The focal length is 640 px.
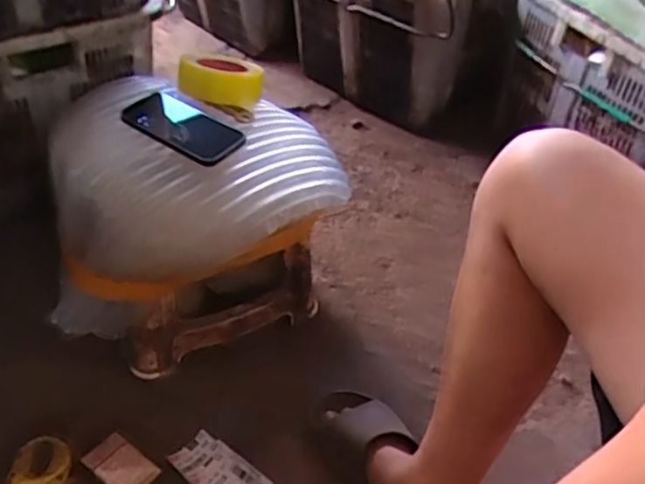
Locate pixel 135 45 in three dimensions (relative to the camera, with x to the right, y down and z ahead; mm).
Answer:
(-317, -332, 1087)

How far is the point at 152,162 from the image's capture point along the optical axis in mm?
810

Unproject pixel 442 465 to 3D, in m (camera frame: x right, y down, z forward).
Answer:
(0.135, 0.251, 0.723)

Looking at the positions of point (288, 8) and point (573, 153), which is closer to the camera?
point (573, 153)

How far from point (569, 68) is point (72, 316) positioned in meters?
1.06

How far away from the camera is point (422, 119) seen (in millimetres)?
1805

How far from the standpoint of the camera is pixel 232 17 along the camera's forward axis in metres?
1.61

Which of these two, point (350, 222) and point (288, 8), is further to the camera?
point (288, 8)

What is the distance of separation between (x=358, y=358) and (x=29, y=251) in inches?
25.03

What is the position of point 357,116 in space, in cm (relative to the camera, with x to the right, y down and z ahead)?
(8.4, -30.6, 156.6)

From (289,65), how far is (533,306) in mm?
1149

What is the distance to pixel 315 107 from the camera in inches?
64.38

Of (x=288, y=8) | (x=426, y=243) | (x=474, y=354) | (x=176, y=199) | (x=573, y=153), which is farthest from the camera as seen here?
(x=288, y=8)

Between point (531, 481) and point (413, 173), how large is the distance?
0.74 meters

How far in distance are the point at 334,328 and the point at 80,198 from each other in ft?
1.43

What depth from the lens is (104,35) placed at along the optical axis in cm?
101.7

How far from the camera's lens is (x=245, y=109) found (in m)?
0.90

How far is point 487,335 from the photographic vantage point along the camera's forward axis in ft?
2.19

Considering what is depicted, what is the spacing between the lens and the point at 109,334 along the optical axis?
0.91m

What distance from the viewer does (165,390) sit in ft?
3.08

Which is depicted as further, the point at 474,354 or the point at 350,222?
the point at 350,222

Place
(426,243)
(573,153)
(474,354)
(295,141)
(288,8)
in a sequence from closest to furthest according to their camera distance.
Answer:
(573,153)
(474,354)
(295,141)
(426,243)
(288,8)

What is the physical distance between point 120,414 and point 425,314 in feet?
1.70
